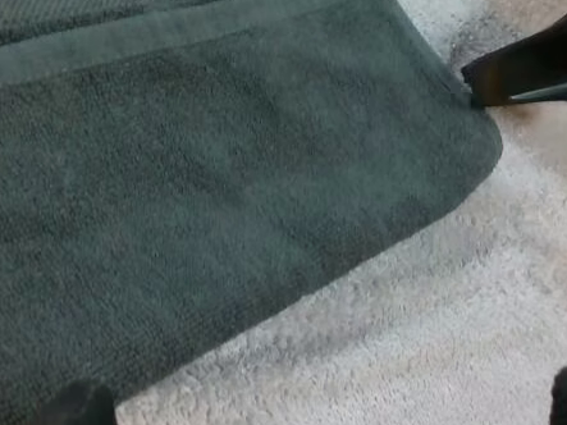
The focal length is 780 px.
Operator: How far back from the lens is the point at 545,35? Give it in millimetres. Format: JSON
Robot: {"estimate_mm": 368}
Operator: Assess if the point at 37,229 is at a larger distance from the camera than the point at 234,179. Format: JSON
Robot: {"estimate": false}
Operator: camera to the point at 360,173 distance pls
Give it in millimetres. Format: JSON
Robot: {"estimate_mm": 364}
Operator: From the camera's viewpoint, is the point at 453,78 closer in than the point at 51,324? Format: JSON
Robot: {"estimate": false}
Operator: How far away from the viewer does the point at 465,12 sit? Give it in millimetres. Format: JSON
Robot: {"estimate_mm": 445}
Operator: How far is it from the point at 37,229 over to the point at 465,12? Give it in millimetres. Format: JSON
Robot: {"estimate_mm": 284}
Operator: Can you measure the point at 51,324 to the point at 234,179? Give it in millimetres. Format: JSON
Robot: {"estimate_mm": 96}
